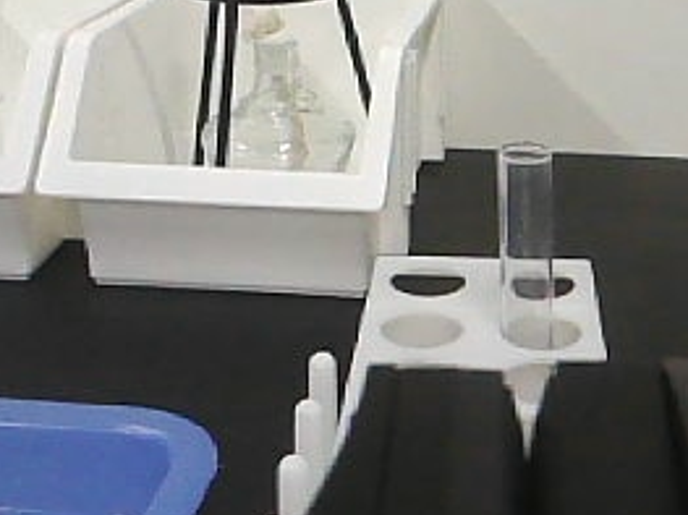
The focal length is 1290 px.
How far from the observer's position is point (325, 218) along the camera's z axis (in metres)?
0.584

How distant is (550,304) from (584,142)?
416 millimetres

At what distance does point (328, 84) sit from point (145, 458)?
0.282 metres

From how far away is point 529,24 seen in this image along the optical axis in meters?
0.754

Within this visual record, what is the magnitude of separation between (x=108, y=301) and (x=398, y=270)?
0.761 ft

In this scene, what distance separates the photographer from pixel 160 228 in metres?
0.604

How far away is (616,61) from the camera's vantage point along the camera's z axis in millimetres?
754

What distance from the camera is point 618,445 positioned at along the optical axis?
10.0 cm

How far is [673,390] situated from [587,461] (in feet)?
0.045

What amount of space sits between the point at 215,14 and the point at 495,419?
1.740 feet

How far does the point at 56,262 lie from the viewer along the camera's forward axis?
0.653m

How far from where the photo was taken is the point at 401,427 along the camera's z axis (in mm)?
102

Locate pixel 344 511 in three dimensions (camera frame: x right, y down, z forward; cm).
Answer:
(0.0, 1.7, 9.4)

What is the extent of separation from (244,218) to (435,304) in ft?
0.725

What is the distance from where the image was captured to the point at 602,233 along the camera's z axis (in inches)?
26.32

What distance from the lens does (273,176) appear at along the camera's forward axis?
0.572m

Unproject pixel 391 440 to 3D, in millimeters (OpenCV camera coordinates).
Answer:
(4, 14, 101)

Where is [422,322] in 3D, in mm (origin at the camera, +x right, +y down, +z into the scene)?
(22, 19, 378)
